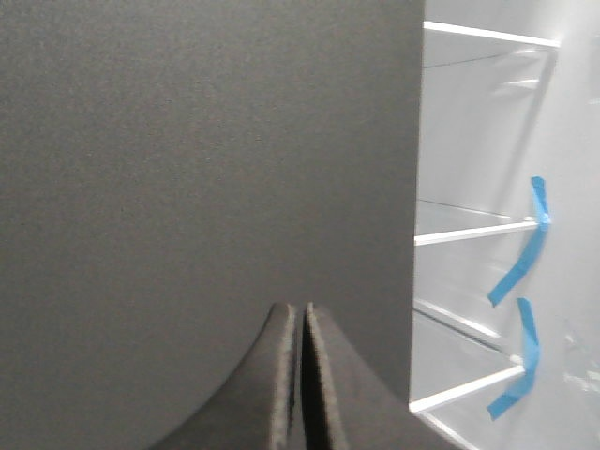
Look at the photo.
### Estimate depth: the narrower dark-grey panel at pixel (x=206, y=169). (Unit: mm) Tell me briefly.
The camera is 333 mm from the narrower dark-grey panel at pixel (x=206, y=169).

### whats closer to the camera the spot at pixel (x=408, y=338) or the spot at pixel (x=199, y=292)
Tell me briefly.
That's the spot at pixel (x=199, y=292).

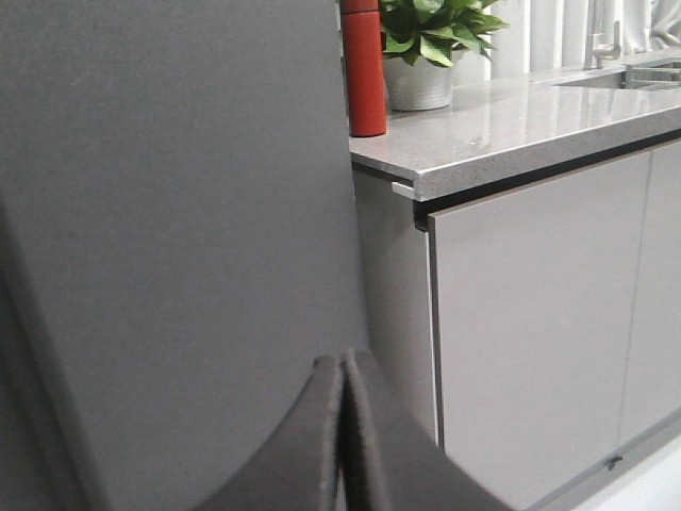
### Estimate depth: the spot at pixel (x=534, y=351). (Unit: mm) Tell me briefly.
The camera is 995 mm from the spot at pixel (x=534, y=351).

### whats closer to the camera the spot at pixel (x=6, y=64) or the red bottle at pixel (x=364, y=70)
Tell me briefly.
That's the spot at pixel (x=6, y=64).

